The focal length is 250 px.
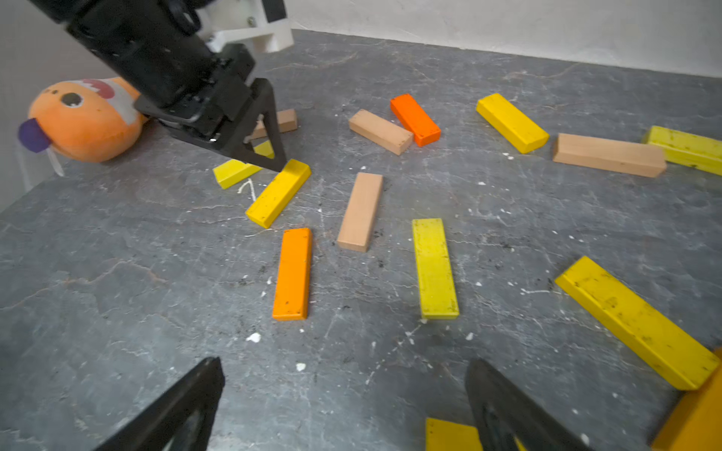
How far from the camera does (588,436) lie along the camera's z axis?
0.559 feet

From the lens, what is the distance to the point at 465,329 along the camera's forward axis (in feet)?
0.699

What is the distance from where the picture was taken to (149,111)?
17.7cm

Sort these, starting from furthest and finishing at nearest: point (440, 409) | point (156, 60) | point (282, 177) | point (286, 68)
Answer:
1. point (286, 68)
2. point (282, 177)
3. point (440, 409)
4. point (156, 60)

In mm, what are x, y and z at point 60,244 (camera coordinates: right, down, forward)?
(-379, 24, 333)

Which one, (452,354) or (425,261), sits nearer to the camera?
(452,354)

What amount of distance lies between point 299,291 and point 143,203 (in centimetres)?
27.4

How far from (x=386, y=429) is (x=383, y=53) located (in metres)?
0.510

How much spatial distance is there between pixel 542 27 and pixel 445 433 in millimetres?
524

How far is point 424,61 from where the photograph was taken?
42.5 centimetres

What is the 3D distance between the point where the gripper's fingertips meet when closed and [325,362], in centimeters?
13.5

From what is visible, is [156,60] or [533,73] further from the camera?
[533,73]

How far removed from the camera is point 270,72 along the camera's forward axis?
48.1cm

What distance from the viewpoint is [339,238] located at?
258 mm

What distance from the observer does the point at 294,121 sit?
1.215 ft

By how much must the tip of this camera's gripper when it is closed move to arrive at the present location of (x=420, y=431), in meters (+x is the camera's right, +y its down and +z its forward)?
(0.053, 0.089, 0.089)

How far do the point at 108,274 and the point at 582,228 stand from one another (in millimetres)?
512

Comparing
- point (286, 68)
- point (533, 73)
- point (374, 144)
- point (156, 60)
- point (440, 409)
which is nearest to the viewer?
point (156, 60)

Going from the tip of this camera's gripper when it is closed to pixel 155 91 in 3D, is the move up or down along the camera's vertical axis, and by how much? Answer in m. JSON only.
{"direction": "up", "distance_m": 0.132}

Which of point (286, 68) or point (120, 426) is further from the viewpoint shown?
point (286, 68)

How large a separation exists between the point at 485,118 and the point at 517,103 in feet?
0.178

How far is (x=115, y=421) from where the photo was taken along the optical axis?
215mm

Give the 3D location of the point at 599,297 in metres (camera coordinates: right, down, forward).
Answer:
(0.199, 0.052, 0.198)

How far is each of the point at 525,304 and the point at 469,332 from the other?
5.5 centimetres

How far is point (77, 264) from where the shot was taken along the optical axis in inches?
12.26

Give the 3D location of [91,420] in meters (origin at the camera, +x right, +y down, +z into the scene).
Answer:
(-0.222, 0.158, 0.219)

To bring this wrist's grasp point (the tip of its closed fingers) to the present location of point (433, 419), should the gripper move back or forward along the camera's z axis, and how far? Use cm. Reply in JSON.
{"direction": "forward", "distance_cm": 8.1}
